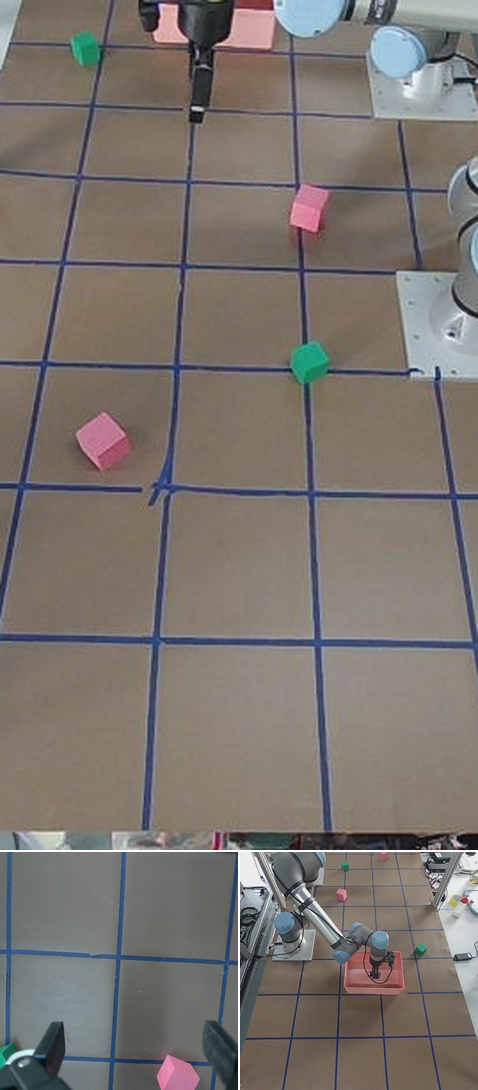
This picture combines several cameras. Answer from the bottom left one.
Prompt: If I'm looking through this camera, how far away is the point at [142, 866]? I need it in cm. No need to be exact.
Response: 49 cm.

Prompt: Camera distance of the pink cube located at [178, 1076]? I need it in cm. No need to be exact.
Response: 47 cm.

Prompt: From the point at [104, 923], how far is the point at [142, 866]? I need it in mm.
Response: 142 mm.

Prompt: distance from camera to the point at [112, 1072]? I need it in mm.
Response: 533 mm.

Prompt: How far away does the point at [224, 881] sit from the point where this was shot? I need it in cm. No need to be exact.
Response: 49 cm.

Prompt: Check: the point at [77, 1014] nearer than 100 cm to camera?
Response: Yep.

